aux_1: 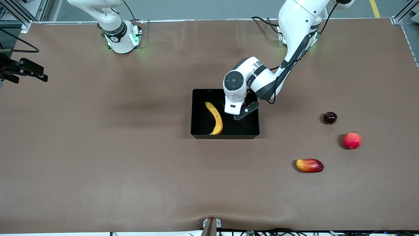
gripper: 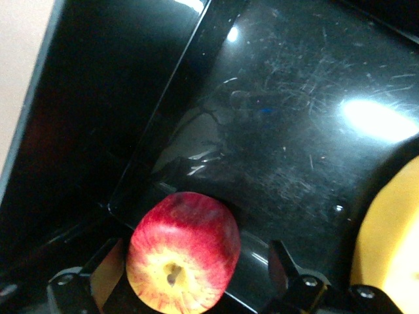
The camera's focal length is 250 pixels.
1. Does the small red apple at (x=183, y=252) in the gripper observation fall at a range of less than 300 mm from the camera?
Yes
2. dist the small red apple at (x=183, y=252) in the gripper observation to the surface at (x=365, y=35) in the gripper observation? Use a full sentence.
The small red apple at (x=183, y=252) in the gripper observation and the surface at (x=365, y=35) in the gripper observation are 162 mm apart.
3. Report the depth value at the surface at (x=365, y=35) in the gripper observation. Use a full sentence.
Along the camera's viewing axis, the surface at (x=365, y=35) in the gripper observation is 149 mm out.
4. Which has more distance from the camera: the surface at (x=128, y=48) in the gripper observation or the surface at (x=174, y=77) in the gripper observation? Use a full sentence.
For the surface at (x=174, y=77) in the gripper observation versus the surface at (x=128, y=48) in the gripper observation, the deeper object is the surface at (x=174, y=77) in the gripper observation.
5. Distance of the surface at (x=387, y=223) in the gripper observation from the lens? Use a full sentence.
The surface at (x=387, y=223) in the gripper observation sits 143 mm from the camera.
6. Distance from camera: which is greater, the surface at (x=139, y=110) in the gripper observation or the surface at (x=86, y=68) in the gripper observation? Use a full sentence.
Given the surface at (x=139, y=110) in the gripper observation and the surface at (x=86, y=68) in the gripper observation, the farther one from the lens is the surface at (x=139, y=110) in the gripper observation.
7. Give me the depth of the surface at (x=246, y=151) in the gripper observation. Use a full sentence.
The surface at (x=246, y=151) in the gripper observation sits 180 mm from the camera.
